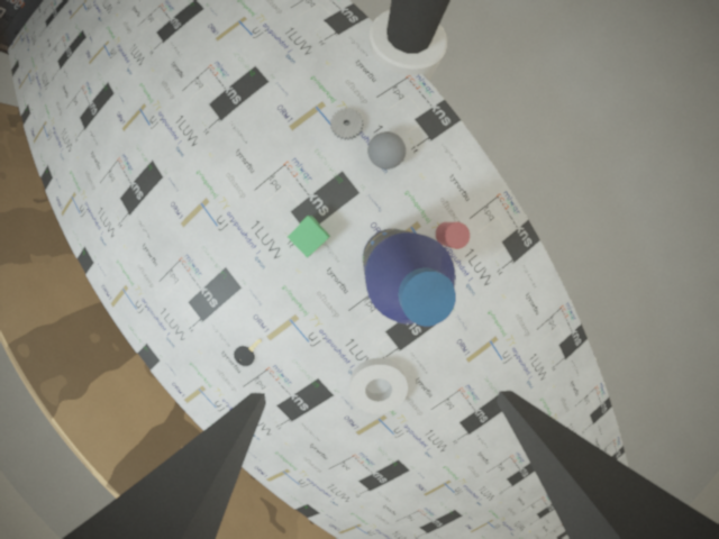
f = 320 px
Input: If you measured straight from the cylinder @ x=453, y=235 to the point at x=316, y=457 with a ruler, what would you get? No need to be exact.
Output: That's roughly 14 inches.
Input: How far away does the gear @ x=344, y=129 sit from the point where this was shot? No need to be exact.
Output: Looks like 13 inches.
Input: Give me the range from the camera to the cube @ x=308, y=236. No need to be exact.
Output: Approximately 12 inches.
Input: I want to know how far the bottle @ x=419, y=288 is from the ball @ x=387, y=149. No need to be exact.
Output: I'd say 7 inches.
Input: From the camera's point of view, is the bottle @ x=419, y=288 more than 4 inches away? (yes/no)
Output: yes
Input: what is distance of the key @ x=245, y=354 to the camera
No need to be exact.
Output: Depth: 14 inches.
